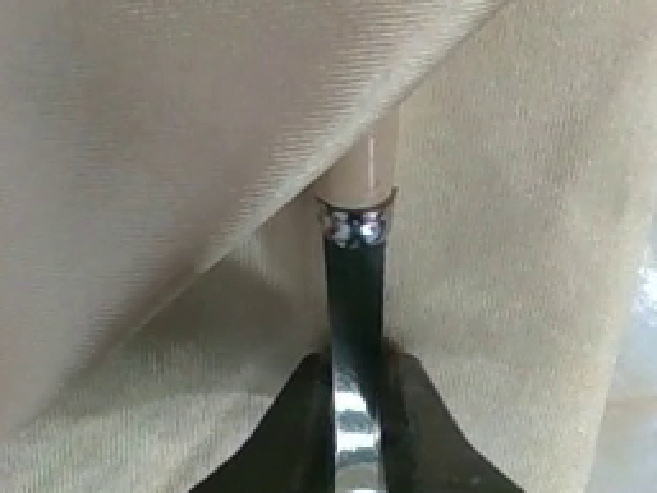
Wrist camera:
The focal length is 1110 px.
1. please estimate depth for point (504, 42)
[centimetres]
Approximately 13.5 cm.
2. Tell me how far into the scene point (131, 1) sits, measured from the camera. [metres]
Approximately 0.119 m.
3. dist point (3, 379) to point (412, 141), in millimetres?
Approximately 59 mm.
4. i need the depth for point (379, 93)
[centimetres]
Approximately 12.7 cm.
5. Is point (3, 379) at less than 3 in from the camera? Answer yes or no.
No.
